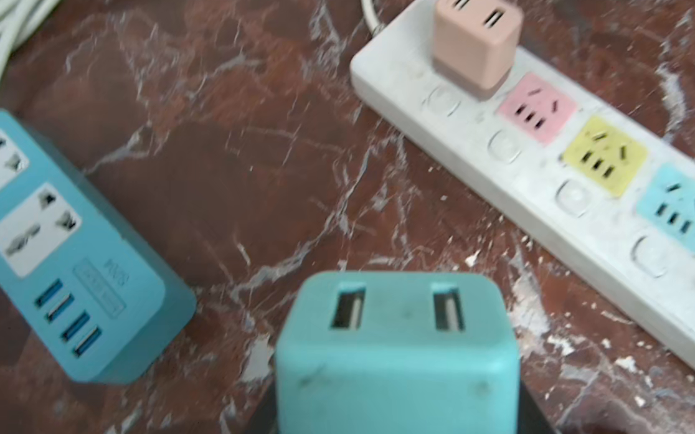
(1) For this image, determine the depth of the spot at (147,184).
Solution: Its depth is about 26.9 centimeters.
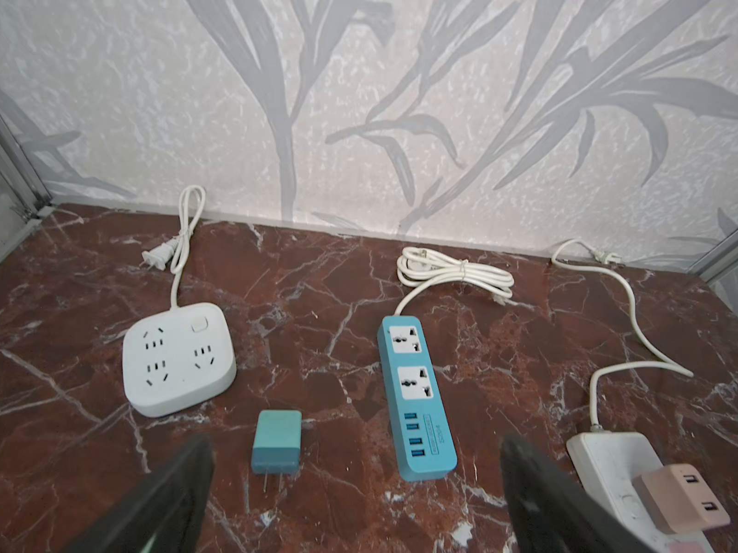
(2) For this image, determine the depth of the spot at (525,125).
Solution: Its depth is about 45.2 centimeters.
